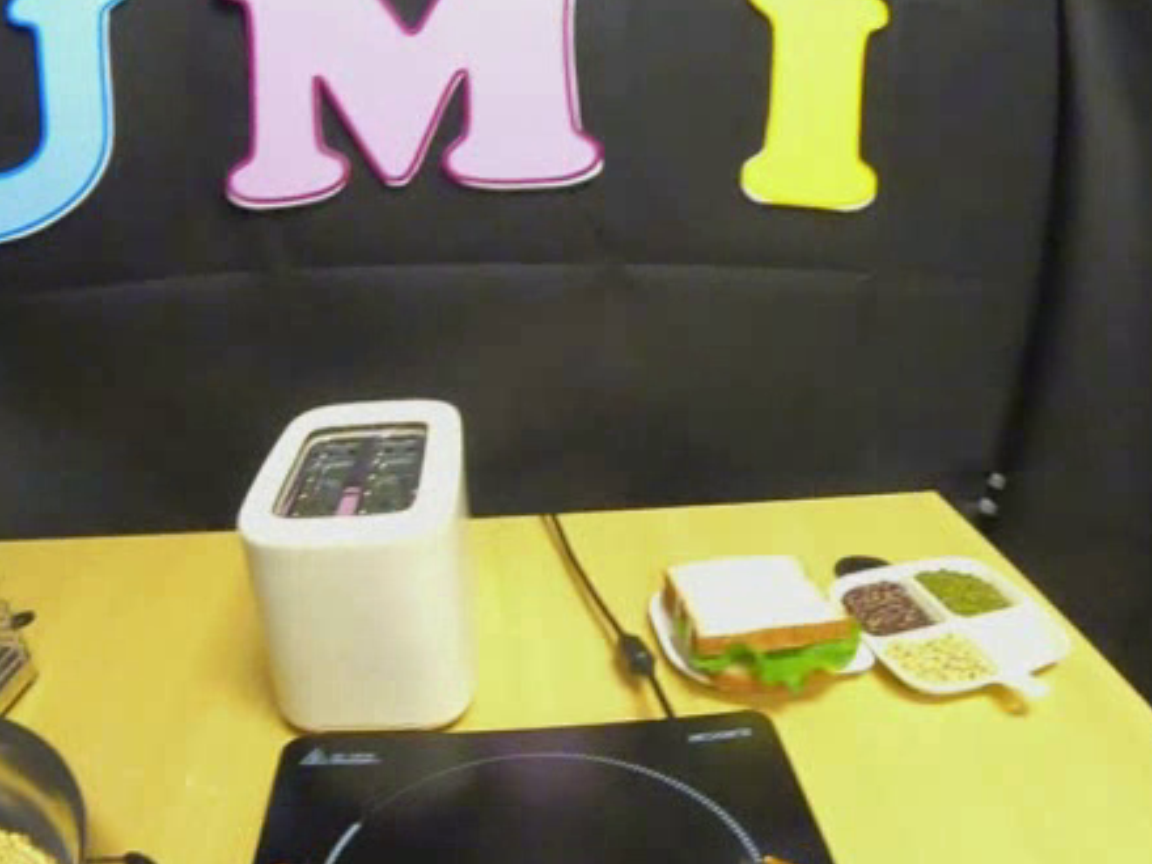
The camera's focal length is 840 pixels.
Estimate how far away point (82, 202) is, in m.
0.748
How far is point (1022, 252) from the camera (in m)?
0.941
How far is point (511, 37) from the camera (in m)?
0.737
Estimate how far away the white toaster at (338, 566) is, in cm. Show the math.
Actual size ≈ 12.8 cm
Opposite edges: (249, 571), (466, 561)
Size in pixels = √((466 - 249)² + (571 - 561)²) = 217 px
Depth = focal length · actual size / size in pixels = 840 · 12.8 / 217 = 49.5 cm
